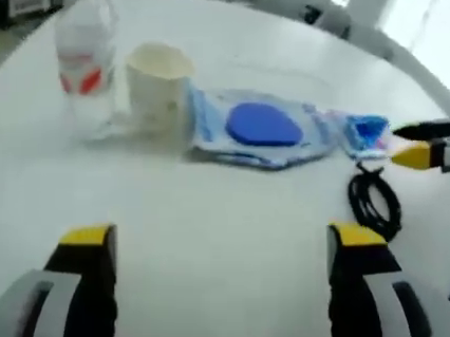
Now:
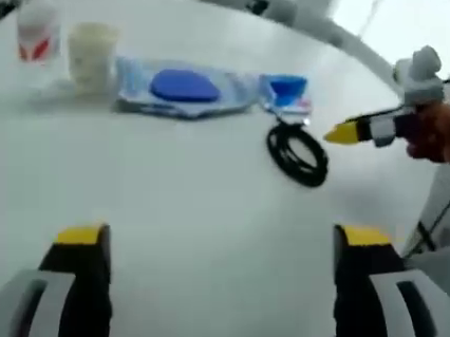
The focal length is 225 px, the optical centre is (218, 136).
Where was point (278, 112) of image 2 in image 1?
[359, 157]
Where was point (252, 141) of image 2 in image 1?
[333, 190]
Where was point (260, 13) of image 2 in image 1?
[313, 22]
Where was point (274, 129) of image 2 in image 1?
[355, 177]
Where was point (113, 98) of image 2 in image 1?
[186, 144]
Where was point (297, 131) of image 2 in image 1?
[376, 179]
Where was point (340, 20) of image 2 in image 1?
[391, 32]
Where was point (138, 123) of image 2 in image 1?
[217, 176]
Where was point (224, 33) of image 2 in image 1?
[290, 50]
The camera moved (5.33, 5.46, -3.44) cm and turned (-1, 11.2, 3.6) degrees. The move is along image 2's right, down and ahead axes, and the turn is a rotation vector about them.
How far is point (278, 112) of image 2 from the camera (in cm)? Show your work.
Match in image 1: (359, 157)
Lens distortion: too large to triangulate
Depth by eye ≈ 38.5 cm
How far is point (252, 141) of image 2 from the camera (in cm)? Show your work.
Match in image 1: (333, 190)
Lens distortion: too large to triangulate
Depth by eye ≈ 31.0 cm
